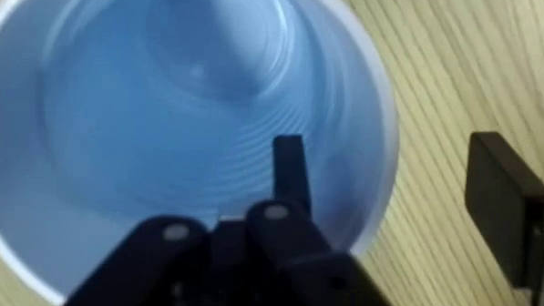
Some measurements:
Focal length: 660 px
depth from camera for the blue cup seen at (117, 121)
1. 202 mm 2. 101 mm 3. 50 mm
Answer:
1
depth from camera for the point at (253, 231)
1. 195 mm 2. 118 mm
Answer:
2
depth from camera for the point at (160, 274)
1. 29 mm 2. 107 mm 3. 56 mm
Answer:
2
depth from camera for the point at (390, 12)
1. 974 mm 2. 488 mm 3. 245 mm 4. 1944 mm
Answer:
3
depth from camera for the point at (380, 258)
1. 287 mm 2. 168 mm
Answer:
1
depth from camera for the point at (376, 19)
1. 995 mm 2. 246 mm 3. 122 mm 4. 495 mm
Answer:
2
